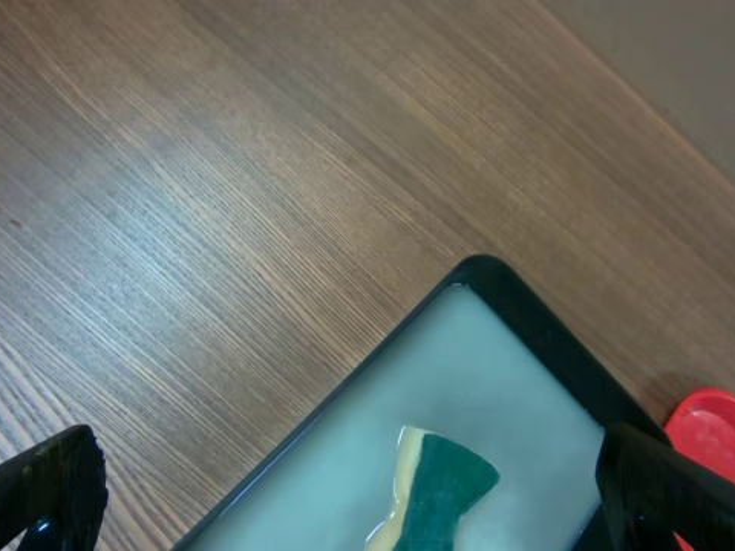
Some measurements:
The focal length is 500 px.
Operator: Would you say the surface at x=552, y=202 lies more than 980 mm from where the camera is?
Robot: no
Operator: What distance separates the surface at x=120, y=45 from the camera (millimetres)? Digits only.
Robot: 333
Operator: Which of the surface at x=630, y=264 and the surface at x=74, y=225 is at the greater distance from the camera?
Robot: surface at x=630, y=264
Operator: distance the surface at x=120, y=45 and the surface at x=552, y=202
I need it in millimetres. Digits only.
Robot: 339
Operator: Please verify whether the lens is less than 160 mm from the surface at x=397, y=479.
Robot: no
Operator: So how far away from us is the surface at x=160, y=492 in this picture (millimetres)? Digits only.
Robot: 260
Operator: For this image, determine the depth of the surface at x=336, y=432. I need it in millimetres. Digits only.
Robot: 292
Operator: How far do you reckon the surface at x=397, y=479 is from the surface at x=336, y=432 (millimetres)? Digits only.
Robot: 45
